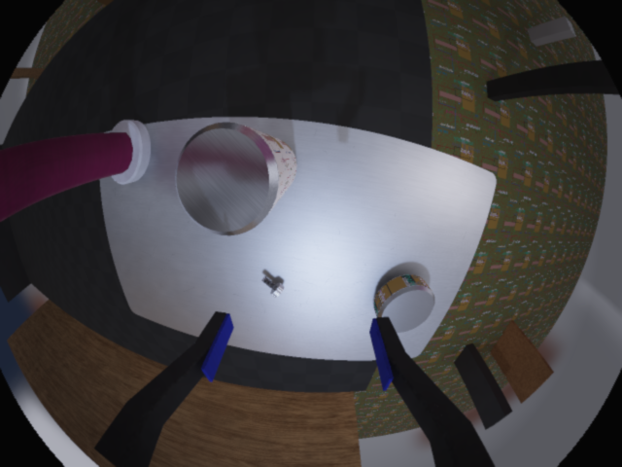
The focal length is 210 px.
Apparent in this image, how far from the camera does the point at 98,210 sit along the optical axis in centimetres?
23.7

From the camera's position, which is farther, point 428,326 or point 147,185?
point 428,326

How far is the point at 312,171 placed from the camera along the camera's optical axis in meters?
0.219

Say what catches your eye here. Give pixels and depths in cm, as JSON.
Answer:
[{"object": "bolt", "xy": [275, 287], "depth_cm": 26.0}, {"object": "can", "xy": [232, 177], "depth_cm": 10.3}]

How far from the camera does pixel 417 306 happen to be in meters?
0.242

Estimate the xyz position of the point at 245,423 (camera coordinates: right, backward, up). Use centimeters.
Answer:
(-19.0, -41.3, -55.1)

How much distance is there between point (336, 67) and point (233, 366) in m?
0.520

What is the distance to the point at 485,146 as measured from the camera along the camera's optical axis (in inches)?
34.38

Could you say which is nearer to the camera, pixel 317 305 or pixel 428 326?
pixel 317 305

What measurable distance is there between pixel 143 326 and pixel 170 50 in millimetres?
518

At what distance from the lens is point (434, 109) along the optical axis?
32.73 inches

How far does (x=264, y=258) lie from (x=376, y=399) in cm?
258.8

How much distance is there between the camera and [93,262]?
27.9 cm

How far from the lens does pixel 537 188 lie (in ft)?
3.028

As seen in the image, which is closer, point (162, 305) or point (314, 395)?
point (162, 305)

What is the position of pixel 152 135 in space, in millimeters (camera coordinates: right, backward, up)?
(-208, -199, 128)

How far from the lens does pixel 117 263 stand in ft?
0.898

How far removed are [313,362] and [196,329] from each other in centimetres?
22.2
